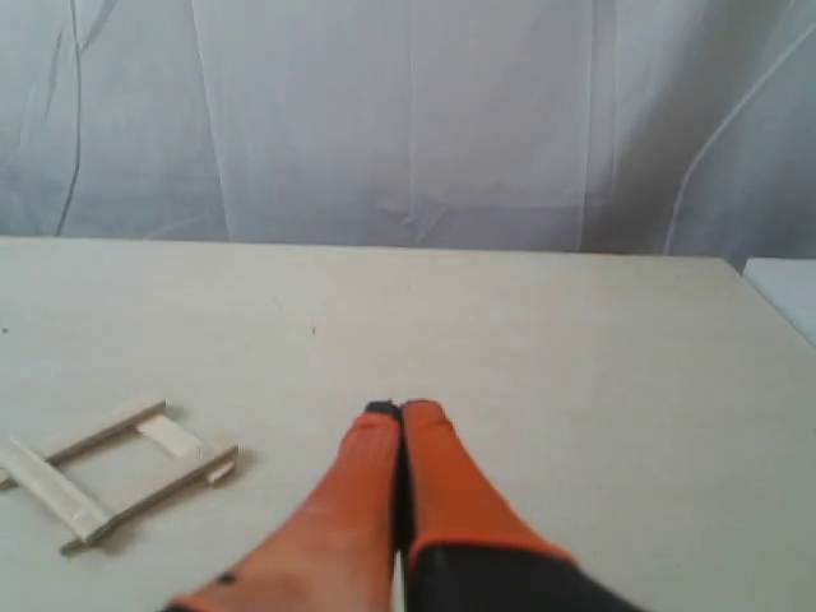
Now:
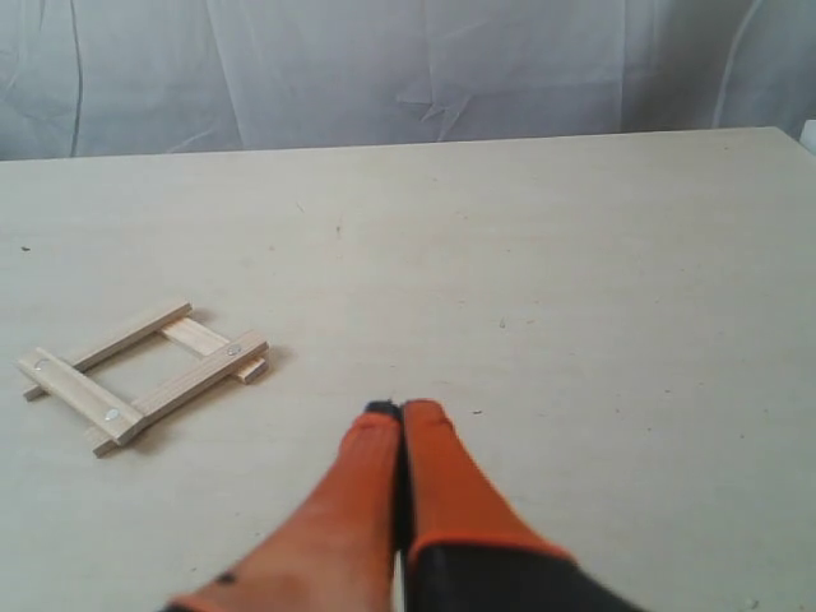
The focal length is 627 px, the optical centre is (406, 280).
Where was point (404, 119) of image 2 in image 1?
[383, 223]
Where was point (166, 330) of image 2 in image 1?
[140, 426]
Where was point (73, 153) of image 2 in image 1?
[59, 232]
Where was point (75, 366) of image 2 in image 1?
[47, 459]
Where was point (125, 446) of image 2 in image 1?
[91, 546]
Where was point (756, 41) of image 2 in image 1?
[704, 182]
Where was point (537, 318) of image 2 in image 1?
[495, 435]
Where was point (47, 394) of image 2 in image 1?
[17, 486]
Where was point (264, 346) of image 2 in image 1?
[234, 449]
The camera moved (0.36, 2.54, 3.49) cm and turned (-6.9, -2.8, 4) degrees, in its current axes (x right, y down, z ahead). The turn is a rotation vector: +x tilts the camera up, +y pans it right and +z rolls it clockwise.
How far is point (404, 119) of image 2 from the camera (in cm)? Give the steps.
In image 1: (383, 223)
Lens distortion: small
Corrected for the turn = (383, 223) rotated by (6.9, 2.8, -4) degrees = (407, 146)
Disparity in y = 146 − 119 = 27 px
Pixels from centre = 146 − 280 = -134 px
Depth = (focal length × move down − pixels from centre × move ahead) ÷ disparity = (627 × 2.54 − (-134) × 3.49) ÷ 27 = (1592.58 − (-467.66)) ÷ 27 = 2060.24 ÷ 27 = 76.3 cm
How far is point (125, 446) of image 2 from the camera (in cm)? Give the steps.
In image 1: (91, 546)
Lens distortion: small
Corrected for the turn = (91, 546) rotated by (6.9, 2.8, -4) degrees = (156, 475)
Disparity in x = 156 − 125 = 31 px
Pixels from centre = 156 − 406 = -250 px
Depth = (focal length × move right − pixels from centre × move ahead) ÷ disparity = (627 × 0.36 − (-250) × 3.49) ÷ 31 = (225.72 − (-872.5)) ÷ 31 = 1098.22 ÷ 31 = 35.4 cm
